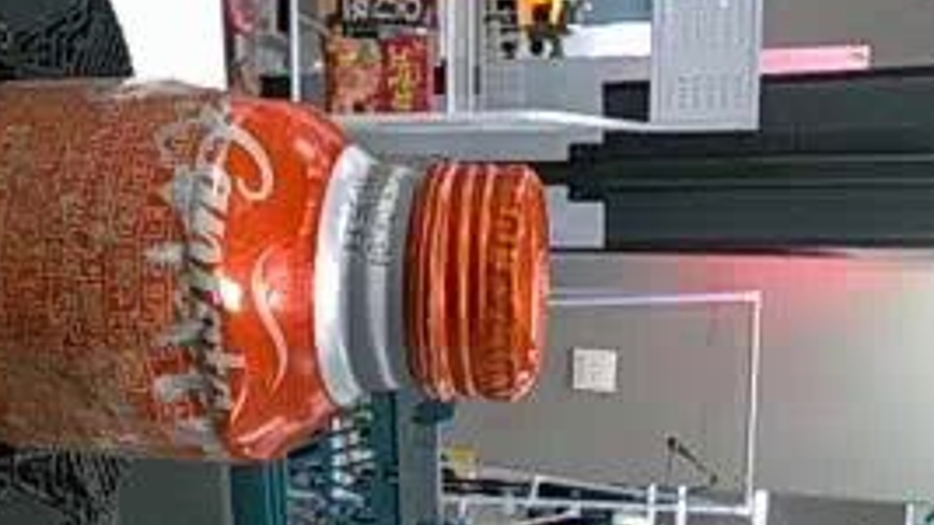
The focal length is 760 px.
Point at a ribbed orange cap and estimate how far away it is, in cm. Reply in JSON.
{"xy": [477, 236], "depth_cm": 12.2}
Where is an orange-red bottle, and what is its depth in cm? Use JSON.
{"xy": [110, 267], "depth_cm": 11.5}
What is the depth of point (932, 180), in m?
1.319
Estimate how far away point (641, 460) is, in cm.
227.4
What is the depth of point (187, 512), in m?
0.218
